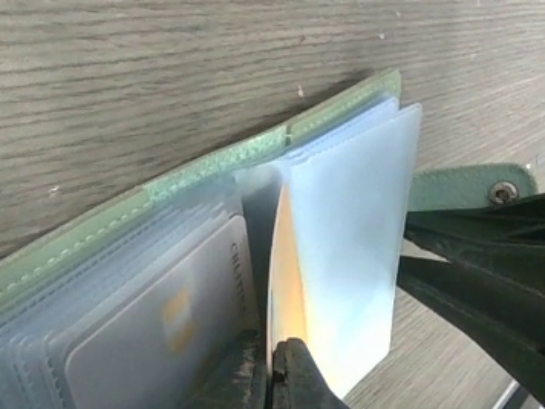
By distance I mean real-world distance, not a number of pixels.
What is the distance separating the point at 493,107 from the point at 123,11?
216 mm

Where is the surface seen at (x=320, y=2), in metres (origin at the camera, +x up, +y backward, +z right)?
(0.051, -0.173, 0.012)

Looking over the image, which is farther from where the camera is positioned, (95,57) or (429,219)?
(429,219)

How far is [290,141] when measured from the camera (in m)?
0.16

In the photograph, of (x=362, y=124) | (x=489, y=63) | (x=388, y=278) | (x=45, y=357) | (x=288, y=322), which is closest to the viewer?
(x=45, y=357)

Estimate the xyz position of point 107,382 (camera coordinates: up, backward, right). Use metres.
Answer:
(-0.031, -0.112, -0.028)

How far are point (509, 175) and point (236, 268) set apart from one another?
11.4 centimetres

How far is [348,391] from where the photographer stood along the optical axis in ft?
0.69

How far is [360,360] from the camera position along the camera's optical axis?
0.21 metres

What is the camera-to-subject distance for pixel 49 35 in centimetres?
11.1

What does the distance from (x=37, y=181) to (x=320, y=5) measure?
0.09 meters

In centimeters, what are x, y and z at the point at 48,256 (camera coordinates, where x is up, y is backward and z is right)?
(-0.9, -11.4, -3.9)

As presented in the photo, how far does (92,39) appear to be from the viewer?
4.66 inches

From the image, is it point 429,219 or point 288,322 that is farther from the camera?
point 429,219

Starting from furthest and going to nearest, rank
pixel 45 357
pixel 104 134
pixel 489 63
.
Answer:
1. pixel 489 63
2. pixel 104 134
3. pixel 45 357

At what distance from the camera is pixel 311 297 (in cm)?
17.8

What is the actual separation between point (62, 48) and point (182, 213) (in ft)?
0.13

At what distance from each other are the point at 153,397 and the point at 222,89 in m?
0.07

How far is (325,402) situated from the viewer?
9.8 cm

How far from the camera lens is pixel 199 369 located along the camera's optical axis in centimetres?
13.4

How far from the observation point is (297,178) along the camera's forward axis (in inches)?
6.22

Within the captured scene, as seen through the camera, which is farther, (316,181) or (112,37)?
(316,181)
